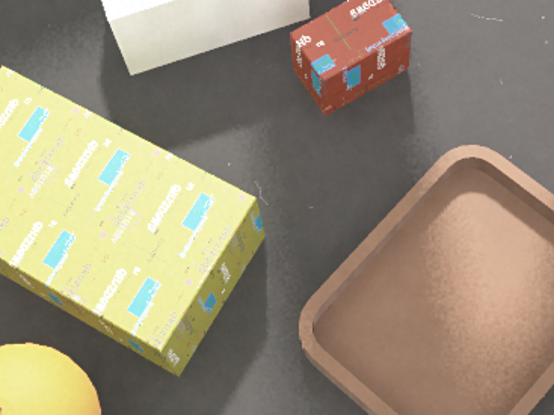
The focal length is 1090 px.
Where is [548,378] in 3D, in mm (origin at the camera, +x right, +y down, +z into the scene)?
(145, 91, 583)

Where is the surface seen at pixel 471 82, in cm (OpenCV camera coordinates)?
(11.9, -7.7, 67.0)

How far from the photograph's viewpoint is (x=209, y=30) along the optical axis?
670 mm

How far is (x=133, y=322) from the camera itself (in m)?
0.564

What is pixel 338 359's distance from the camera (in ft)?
2.005

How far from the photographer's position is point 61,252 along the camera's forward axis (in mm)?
581

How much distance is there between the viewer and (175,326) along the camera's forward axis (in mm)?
562

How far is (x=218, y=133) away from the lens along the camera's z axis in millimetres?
669

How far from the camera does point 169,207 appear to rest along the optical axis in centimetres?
58.6

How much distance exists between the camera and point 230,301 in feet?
2.069

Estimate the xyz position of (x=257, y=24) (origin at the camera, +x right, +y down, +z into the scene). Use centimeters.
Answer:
(-1.2, -11.4, 68.1)

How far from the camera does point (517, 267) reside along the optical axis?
2.045ft
